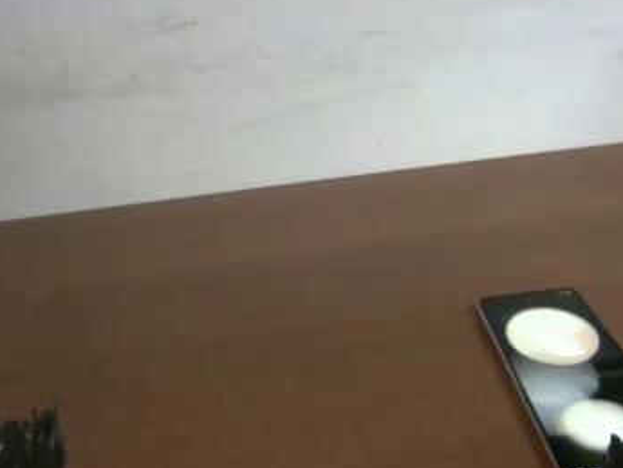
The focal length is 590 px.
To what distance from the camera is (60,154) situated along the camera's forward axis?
0.597m

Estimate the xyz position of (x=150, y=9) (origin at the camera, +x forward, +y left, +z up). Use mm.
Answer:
(544, 144, 201)

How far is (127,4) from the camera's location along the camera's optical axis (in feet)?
1.775

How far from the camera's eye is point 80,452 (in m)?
0.330

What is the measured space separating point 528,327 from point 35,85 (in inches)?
19.10

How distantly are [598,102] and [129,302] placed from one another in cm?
51.5

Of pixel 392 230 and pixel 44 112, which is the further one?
pixel 44 112

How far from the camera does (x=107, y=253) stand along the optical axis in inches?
21.15

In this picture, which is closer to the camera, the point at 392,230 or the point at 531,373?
the point at 531,373

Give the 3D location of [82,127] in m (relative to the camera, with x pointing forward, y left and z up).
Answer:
(0.587, 0.222, 0.103)

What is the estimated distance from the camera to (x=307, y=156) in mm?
620

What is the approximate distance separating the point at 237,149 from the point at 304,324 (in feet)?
0.844

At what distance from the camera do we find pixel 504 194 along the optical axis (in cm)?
55.9

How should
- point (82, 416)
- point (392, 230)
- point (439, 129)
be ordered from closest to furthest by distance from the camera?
1. point (82, 416)
2. point (392, 230)
3. point (439, 129)

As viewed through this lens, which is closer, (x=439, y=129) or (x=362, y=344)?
(x=362, y=344)

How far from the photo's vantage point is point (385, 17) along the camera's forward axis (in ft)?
1.848

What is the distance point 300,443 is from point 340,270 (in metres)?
0.178

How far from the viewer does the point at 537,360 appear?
1.123 ft

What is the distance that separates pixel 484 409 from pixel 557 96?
0.413 m

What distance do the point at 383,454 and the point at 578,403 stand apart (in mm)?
111

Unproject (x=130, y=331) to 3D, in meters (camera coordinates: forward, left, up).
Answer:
(0.429, 0.130, -0.071)

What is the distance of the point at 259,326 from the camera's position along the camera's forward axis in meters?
0.416

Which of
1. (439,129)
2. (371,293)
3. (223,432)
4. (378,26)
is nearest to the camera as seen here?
(223,432)
